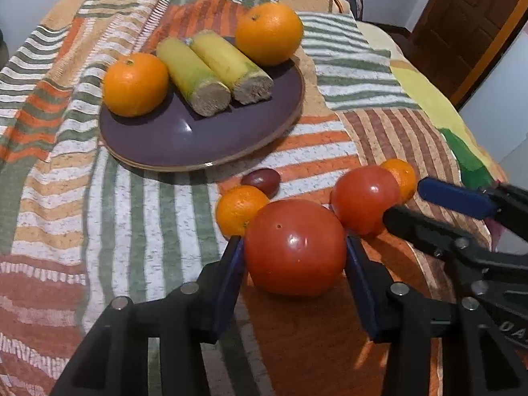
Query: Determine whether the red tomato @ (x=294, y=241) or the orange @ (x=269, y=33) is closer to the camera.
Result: The red tomato is closer.
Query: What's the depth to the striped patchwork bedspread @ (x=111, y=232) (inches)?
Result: Depth: 5.0 inches.
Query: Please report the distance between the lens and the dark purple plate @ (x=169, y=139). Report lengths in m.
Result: 0.175 metres or so.
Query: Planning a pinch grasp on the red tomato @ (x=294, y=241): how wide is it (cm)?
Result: roughly 4.5 centimetres
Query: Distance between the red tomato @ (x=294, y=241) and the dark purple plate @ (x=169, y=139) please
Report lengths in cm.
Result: 13.8 centimetres
